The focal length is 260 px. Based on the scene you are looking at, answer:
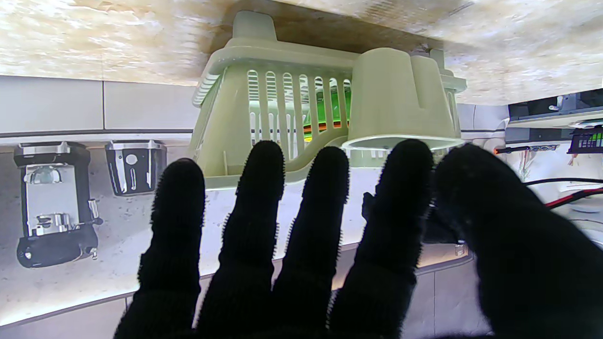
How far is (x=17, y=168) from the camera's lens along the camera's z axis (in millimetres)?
418

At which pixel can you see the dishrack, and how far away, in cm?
(231, 117), 27.9 cm

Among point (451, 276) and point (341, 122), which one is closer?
point (341, 122)

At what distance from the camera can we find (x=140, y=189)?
521 mm

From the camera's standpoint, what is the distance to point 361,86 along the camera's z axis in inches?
11.34

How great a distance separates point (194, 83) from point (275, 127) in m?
0.342

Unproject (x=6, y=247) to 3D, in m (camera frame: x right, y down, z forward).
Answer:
(-0.491, 0.131, 0.403)

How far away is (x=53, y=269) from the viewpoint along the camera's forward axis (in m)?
0.441

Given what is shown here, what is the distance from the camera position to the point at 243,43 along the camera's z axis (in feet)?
0.900

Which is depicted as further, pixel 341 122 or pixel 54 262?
pixel 54 262

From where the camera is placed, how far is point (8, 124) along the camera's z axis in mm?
427

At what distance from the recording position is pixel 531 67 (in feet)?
1.822

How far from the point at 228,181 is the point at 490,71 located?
603 millimetres

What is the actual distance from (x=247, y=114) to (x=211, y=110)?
49mm

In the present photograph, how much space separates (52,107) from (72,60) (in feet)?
0.438

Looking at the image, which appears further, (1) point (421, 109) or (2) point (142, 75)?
(2) point (142, 75)

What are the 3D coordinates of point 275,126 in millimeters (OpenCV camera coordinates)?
(-30, -48, 294)

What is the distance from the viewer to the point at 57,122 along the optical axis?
1.512ft
